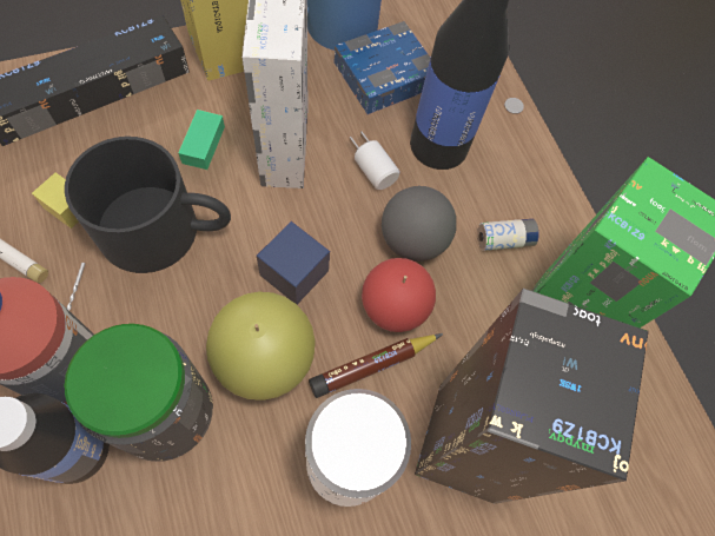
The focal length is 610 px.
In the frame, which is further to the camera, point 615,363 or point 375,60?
point 375,60

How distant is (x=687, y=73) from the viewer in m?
1.485

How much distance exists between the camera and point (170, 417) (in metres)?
0.388

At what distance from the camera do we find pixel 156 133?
0.596 m

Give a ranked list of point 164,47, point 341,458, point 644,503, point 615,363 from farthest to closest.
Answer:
point 164,47 > point 644,503 > point 341,458 > point 615,363

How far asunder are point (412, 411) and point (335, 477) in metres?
0.153

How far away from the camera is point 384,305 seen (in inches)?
19.17

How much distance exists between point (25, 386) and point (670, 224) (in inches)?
17.26

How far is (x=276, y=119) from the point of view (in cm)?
48.6

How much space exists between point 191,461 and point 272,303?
14.3 cm

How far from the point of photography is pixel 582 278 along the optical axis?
41.2 cm

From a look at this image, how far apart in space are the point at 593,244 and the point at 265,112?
0.264 metres

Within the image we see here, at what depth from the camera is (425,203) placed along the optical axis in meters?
0.508

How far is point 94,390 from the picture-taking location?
0.375 metres

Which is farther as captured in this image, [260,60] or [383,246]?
[383,246]

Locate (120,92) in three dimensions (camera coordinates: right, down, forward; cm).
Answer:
(-23.3, -17.3, 60.1)

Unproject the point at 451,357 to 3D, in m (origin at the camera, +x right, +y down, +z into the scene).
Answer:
(0.082, 0.078, 0.525)
